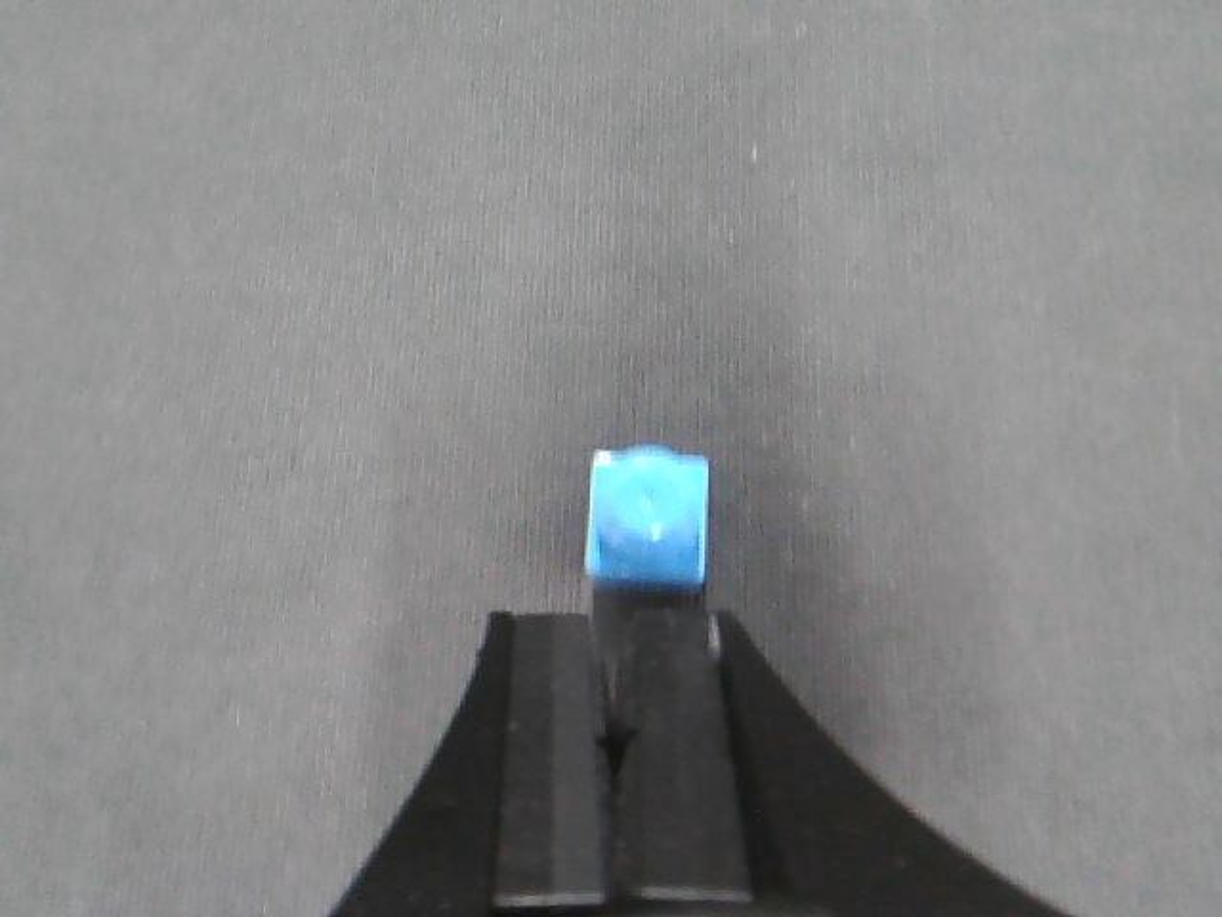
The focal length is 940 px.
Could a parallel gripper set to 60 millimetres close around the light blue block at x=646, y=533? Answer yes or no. Yes.
